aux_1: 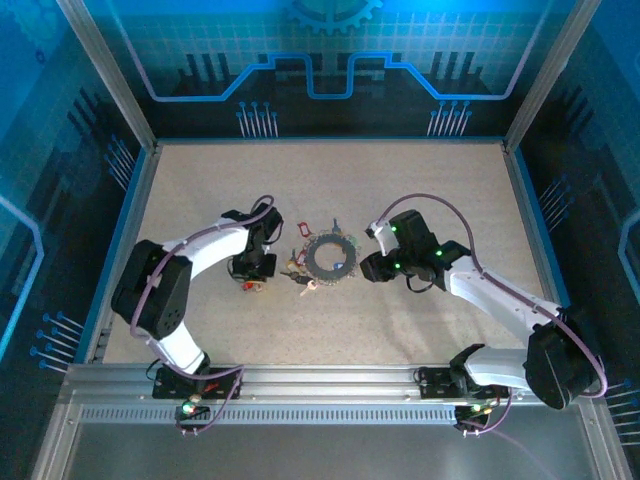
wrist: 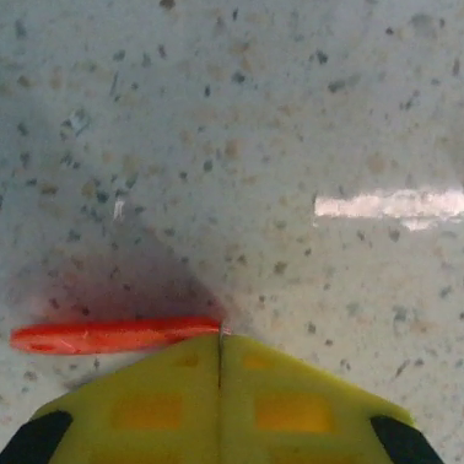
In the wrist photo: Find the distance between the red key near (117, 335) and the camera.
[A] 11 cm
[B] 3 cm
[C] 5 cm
[A]
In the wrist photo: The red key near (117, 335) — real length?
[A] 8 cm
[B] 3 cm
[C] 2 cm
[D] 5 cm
[D]
